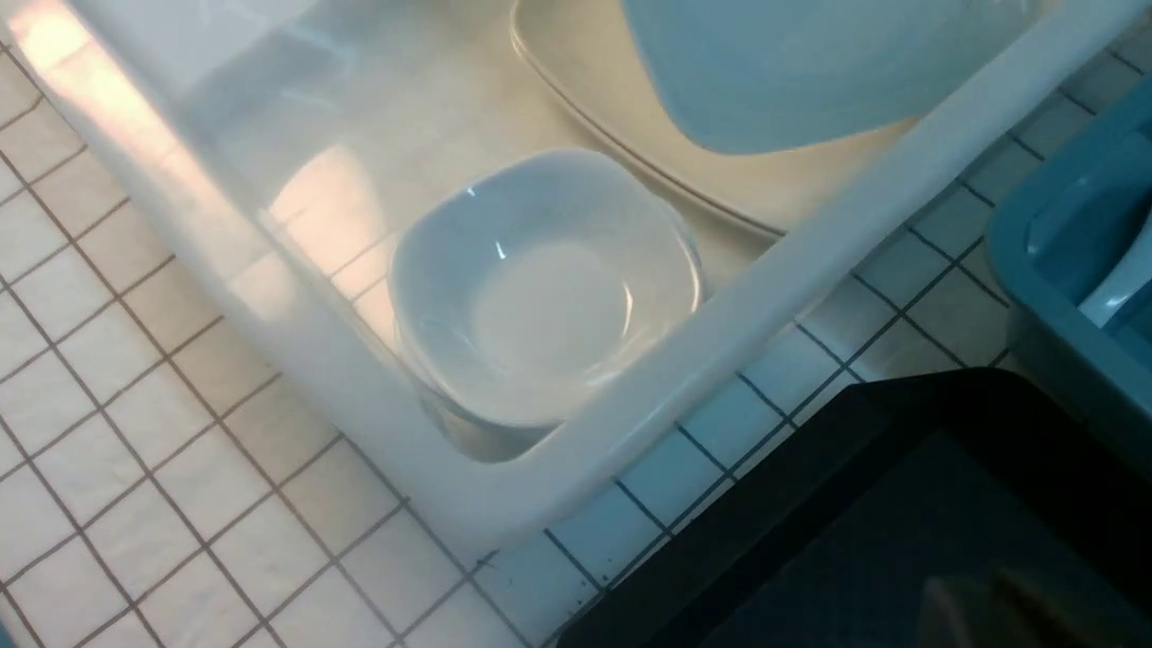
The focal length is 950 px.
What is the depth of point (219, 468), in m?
0.457
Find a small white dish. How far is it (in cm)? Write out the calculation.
Location: (544, 272)
Opposite edges: (424, 375), (647, 190)
Apparent size = √((647 - 424)² + (375 - 190)²) = 290 px
Physical size ≈ 12.9 cm
Depth = focal length · physical size / apparent size = 950 · 12.9 / 290 = 42.3 cm
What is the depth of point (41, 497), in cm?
45.6
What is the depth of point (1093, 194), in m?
0.443
